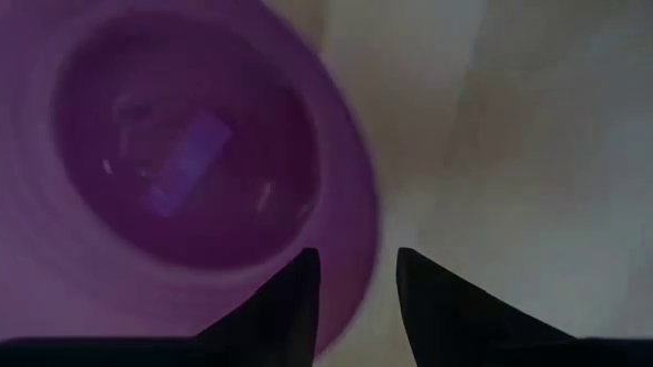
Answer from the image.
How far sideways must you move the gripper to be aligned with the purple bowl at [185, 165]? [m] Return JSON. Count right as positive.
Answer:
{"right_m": -0.059}
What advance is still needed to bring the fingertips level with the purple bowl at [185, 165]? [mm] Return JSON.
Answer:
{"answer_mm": 21}
